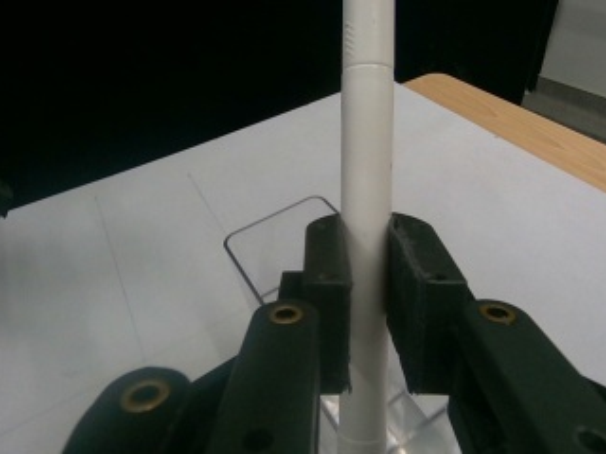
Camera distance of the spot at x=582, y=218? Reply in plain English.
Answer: Estimated at 326 millimetres.
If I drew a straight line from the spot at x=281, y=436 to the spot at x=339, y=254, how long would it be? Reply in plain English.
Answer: That's roughly 43 millimetres.
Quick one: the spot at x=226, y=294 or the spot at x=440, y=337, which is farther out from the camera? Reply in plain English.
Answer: The spot at x=226, y=294 sits farther back.
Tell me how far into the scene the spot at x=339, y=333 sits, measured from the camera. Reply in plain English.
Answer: 76 millimetres or so.
